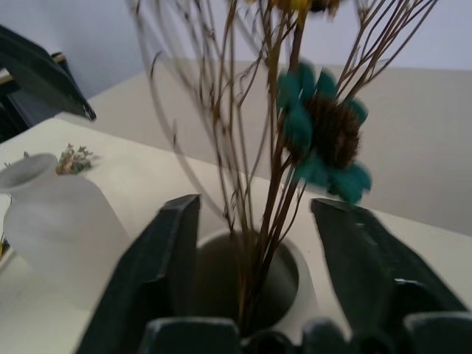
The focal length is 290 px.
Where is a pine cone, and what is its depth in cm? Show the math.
Location: (336, 125)
Opposite edges: (330, 99), (339, 167)
Size in the image = √((339 − 330)² + (167 − 99)²) = 69 px
Real size ≈ 2.3 cm
Distance = focal length × real size ÷ size in the image = 290 × 2.3 ÷ 69 = 9.7 cm
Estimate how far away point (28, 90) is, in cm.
14.6
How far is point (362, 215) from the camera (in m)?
0.08
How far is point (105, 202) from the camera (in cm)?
25.3
